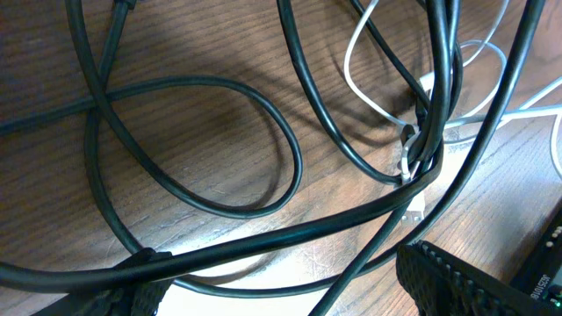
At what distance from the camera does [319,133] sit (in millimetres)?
174

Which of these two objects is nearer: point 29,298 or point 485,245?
point 29,298

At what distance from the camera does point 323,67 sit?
17.5cm

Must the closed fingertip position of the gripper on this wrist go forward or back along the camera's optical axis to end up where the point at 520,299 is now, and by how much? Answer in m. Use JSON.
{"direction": "back", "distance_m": 0.034}

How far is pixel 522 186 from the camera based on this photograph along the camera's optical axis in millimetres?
305

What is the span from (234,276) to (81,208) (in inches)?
3.08

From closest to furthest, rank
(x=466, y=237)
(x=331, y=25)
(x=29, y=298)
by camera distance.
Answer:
(x=29, y=298) → (x=331, y=25) → (x=466, y=237)

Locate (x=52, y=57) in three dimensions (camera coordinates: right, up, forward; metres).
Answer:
(-0.091, 0.040, 0.111)

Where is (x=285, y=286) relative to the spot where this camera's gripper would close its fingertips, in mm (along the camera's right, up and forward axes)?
(3, -41, 70)

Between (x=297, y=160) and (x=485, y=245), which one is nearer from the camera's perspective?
(x=297, y=160)

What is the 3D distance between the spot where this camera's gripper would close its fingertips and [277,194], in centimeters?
6.7

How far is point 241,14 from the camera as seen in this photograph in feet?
0.49

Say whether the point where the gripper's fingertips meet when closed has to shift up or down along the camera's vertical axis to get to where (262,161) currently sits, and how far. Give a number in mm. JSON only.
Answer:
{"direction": "up", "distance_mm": 32}

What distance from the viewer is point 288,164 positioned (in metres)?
0.16

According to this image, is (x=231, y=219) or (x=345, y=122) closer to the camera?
(x=231, y=219)

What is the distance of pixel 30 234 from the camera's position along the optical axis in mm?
109

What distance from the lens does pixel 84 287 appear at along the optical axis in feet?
0.21

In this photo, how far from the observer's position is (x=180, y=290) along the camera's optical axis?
0.14 meters

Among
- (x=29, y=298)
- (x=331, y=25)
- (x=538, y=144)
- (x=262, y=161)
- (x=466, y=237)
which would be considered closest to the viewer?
(x=29, y=298)

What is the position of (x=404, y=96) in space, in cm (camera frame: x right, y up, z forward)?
(9.0, 4.6, 21.1)

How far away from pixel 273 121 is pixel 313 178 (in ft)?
0.14

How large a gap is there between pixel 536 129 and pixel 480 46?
0.14m

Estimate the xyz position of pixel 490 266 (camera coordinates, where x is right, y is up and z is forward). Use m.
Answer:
(0.204, -0.106, 0.277)

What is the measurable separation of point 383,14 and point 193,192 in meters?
0.17

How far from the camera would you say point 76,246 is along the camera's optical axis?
11.6cm

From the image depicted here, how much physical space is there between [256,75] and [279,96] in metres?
0.02

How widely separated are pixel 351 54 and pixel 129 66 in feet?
0.43
